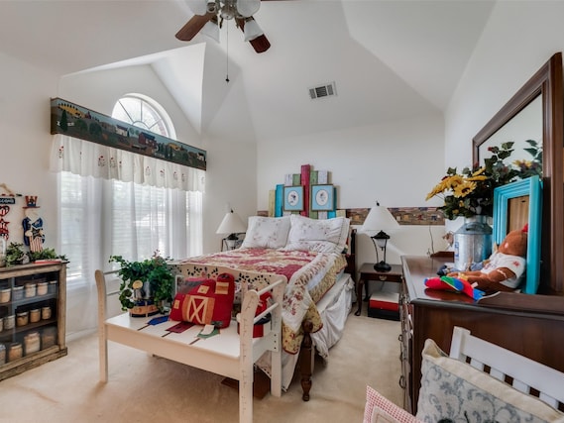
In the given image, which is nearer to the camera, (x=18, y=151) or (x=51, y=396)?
(x=51, y=396)

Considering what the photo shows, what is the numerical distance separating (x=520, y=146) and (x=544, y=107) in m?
0.24

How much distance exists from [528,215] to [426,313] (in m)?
0.57

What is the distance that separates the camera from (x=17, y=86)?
2098 millimetres

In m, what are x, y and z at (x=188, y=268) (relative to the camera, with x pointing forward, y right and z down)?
(2.11, -0.76, 0.46)

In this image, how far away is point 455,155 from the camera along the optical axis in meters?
2.80

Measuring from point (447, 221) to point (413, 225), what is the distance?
446mm

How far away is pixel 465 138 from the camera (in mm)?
2421

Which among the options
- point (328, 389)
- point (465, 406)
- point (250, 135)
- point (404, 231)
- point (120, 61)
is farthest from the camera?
point (250, 135)

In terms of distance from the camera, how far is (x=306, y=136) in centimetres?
430

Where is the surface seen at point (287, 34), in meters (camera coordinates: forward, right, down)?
(2.77, 0.05, -1.84)

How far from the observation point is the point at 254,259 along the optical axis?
2637mm

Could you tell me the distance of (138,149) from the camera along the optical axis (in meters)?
3.02

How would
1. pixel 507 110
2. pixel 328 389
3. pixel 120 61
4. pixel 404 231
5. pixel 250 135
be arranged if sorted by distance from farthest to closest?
pixel 250 135
pixel 404 231
pixel 120 61
pixel 328 389
pixel 507 110

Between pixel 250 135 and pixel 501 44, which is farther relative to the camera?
pixel 250 135

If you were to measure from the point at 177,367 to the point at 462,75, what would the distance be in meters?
3.57

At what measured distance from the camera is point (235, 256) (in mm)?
2857

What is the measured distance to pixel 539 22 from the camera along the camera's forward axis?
4.13ft

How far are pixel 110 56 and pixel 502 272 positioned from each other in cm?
334

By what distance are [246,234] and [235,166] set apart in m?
1.22

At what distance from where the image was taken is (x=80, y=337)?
249 cm

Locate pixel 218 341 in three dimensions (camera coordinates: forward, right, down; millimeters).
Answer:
(1540, -376, 759)

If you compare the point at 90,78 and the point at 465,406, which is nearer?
the point at 465,406
